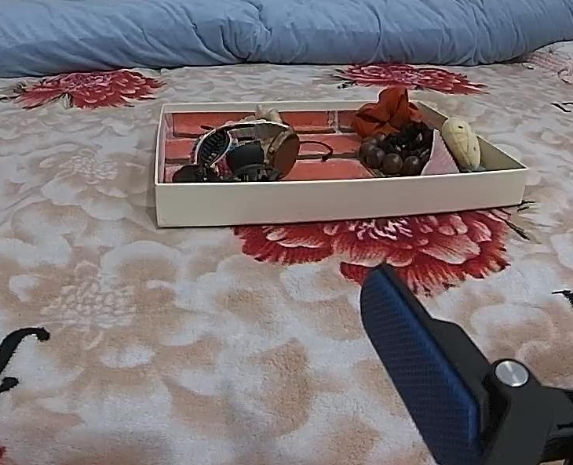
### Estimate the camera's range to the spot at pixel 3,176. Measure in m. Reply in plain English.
The distance between the lens and the spot at pixel 3,176 is 0.411 m.

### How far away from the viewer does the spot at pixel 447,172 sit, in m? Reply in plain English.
The spot at pixel 447,172 is at a depth of 0.431 m.

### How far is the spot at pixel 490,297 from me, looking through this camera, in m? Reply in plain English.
The spot at pixel 490,297 is at a depth of 0.304 m.

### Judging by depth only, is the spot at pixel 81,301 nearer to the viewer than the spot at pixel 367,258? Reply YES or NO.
YES

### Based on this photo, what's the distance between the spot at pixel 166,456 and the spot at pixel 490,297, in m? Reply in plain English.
The real-world distance between the spot at pixel 166,456 and the spot at pixel 490,297 is approximately 0.222 m.

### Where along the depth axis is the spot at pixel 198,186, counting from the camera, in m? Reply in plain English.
The spot at pixel 198,186 lies at roughly 0.343 m from the camera.

